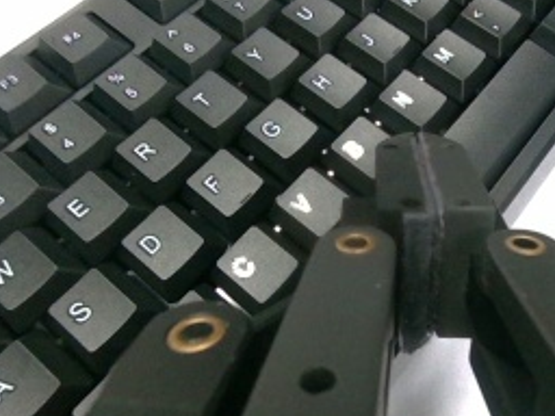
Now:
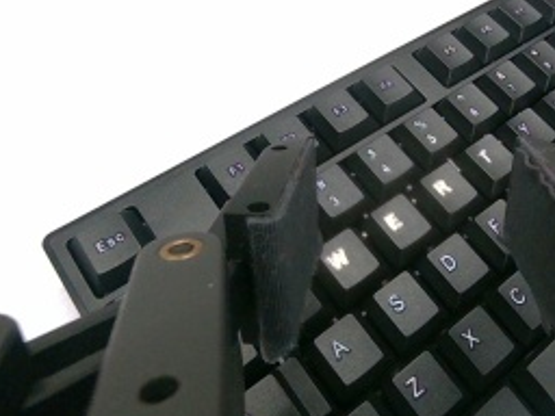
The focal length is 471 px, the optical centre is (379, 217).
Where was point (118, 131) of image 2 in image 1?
out of view
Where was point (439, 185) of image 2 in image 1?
[140, 149]
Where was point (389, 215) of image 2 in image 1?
[72, 202]
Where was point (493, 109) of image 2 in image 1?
[215, 39]
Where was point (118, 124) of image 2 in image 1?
out of view
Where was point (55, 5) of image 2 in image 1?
out of view
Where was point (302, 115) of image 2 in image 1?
out of view
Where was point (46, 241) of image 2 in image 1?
out of view
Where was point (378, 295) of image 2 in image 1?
[54, 307]
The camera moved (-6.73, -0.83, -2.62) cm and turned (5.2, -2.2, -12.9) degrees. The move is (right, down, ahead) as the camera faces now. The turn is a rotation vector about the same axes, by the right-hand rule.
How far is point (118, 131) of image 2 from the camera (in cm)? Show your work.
Match in image 1: out of view, so can't triangulate
Depth ≈ 15.8 cm
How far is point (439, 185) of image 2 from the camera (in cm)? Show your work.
Match in image 1: (140, 149)
Lens distortion: small
With the camera's turn undone = (140, 149) rotated by (-5.2, 2.2, 12.9) degrees = (181, 145)
Shift in x = 181 − 439 = -258 px
Pixels from centre = 181 − 379 = -198 px
Depth = (focal length × move right − pixels from centre × move ahead) ÷ shift = (471 × (-6.73) − (-198) × (-2.62)) ÷ (-258) = (-3169.83 − 518.76) ÷ (-258) = -3688.59 ÷ (-258) = 14.3 cm
